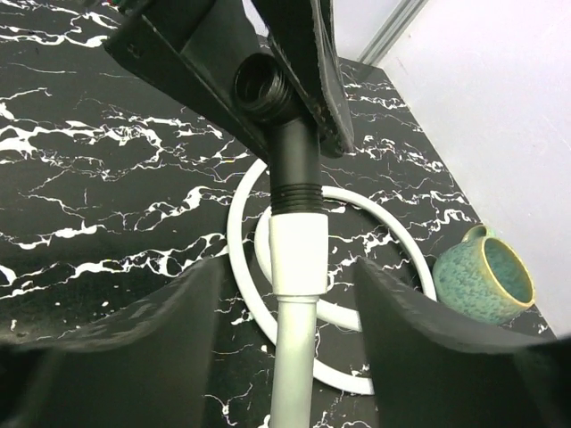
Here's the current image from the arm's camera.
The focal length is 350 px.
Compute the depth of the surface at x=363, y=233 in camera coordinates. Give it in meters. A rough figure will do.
0.45 meters
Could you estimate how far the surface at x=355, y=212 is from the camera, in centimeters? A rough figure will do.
46 centimeters
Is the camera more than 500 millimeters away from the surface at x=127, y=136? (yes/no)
no
